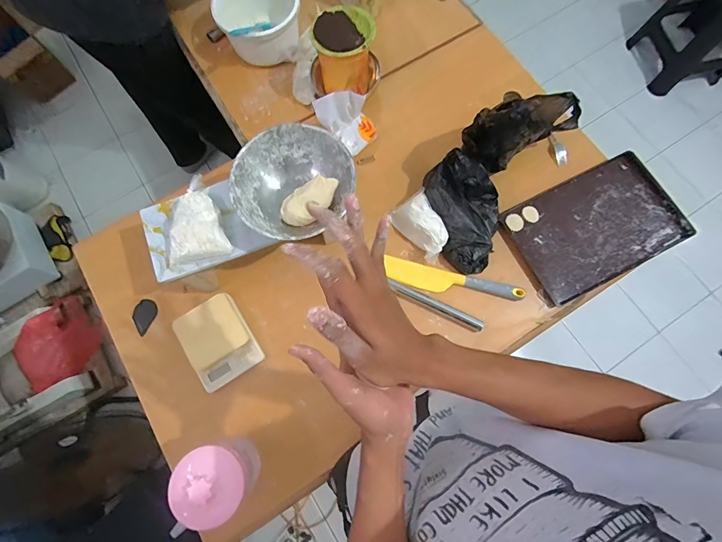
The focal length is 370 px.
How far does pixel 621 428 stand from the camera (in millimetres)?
347

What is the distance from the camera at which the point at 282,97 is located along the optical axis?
0.943 m

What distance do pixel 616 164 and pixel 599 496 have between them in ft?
2.835

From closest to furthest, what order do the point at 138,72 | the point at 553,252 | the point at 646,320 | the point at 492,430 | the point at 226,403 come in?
the point at 492,430 < the point at 226,403 < the point at 553,252 < the point at 138,72 < the point at 646,320

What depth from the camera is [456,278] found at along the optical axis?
32.04 inches

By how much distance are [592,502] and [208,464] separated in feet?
1.784

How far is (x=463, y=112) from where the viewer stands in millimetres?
1008

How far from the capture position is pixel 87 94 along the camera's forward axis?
1.855m

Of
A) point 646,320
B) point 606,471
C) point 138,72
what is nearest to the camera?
point 606,471

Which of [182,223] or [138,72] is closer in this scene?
[182,223]

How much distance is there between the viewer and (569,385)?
0.366 metres

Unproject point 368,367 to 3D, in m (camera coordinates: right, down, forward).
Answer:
(0.007, 0.083, 0.317)

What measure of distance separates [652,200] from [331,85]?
80.5cm

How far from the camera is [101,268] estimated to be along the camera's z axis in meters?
0.821

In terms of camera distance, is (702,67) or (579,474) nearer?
(579,474)

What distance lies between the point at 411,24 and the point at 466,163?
53.1 centimetres

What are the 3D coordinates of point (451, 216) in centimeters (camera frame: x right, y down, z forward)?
(19.8, -11.9, 80.2)

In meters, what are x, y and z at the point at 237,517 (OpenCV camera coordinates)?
(-0.235, 0.468, 0.698)

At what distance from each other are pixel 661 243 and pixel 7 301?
83.66 inches

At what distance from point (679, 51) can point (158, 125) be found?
230.4 centimetres

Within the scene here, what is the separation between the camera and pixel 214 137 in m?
1.530

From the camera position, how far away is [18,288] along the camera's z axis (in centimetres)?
142.2
